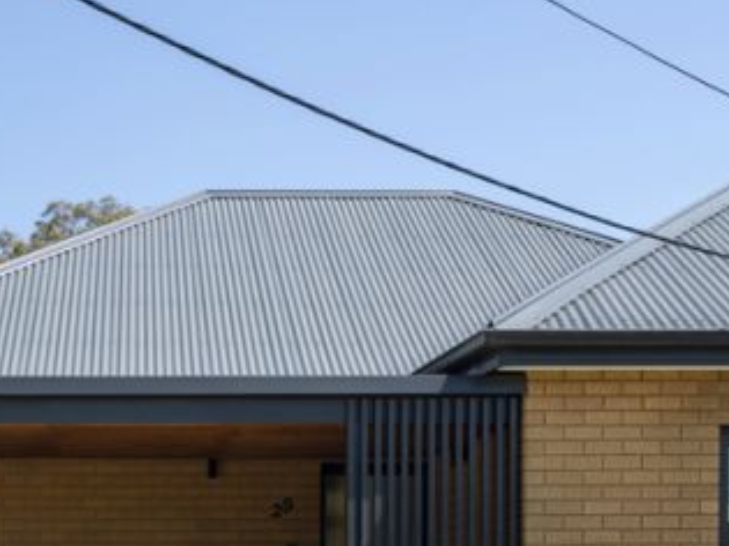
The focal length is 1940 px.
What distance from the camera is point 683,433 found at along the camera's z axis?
1215 cm

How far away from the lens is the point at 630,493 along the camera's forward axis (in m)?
12.1

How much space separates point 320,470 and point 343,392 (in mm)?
4540

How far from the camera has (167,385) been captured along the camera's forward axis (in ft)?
41.0

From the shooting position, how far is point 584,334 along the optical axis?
11797mm

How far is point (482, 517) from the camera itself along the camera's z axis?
12.7m

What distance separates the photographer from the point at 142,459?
1696cm

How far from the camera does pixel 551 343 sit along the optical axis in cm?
1188

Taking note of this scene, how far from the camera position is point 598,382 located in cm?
1222

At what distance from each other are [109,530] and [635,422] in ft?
20.9

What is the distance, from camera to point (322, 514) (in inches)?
665

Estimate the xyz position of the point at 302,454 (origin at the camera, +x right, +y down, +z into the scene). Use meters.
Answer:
(-0.54, 1.56, 16.67)

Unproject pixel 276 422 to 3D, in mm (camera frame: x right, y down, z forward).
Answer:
(-568, 969, 12640)

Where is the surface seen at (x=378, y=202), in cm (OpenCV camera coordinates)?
(15, -70, 1959)

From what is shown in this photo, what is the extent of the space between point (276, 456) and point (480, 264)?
2647 millimetres
